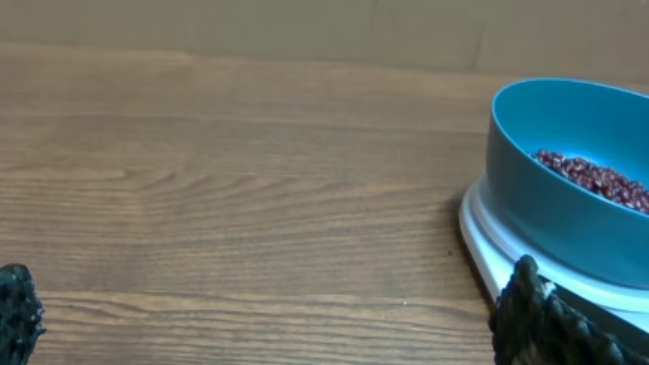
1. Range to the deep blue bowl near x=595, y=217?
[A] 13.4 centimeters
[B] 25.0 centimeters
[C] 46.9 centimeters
[B] 25.0 centimeters
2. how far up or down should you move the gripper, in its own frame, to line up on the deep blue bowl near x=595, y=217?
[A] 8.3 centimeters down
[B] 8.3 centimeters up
[A] 8.3 centimeters down
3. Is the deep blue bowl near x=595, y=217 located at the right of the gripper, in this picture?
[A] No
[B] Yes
[B] Yes
